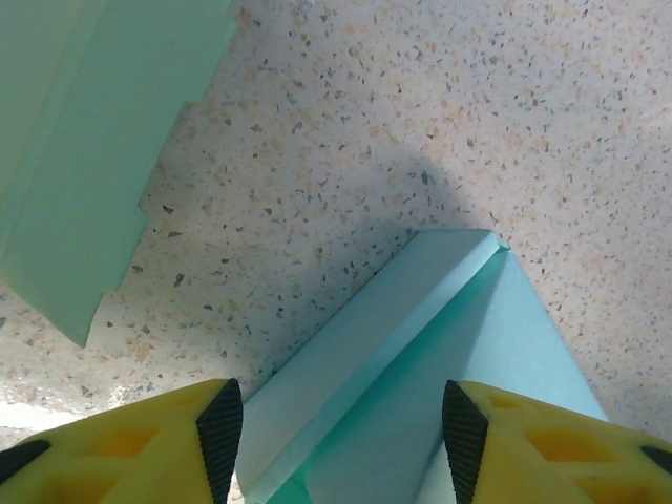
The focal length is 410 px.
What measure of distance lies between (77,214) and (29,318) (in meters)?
0.038

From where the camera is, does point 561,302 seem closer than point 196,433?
No

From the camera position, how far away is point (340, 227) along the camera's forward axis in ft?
0.483

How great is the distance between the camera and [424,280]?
12.5 centimetres

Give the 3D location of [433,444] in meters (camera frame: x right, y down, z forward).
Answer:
(0.023, 0.045, 0.095)

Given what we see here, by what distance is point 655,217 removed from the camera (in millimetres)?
226

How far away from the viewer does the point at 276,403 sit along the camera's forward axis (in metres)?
0.124

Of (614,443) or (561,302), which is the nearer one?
(614,443)

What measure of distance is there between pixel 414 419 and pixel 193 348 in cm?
7.3

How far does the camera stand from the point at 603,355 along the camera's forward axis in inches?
8.76

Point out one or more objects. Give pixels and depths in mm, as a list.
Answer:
- paper box (419, 356): 113 mm

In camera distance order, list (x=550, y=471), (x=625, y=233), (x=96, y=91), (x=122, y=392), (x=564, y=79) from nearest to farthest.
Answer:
(x=550, y=471), (x=96, y=91), (x=122, y=392), (x=564, y=79), (x=625, y=233)

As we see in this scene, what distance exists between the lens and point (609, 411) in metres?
0.232

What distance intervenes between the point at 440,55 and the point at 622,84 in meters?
0.111

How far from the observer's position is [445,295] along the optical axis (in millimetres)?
118

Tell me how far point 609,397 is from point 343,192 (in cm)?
20.3

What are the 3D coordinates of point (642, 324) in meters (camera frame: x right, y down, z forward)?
(0.177, 0.043, 0.234)

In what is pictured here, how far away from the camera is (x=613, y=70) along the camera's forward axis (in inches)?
7.72
